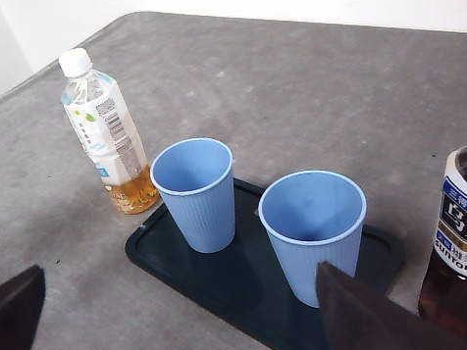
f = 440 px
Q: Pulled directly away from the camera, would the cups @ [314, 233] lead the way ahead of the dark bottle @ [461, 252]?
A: yes
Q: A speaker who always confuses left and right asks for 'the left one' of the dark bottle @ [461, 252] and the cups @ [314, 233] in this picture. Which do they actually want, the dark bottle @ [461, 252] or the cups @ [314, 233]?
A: the dark bottle
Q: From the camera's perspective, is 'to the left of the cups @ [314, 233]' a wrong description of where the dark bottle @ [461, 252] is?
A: yes
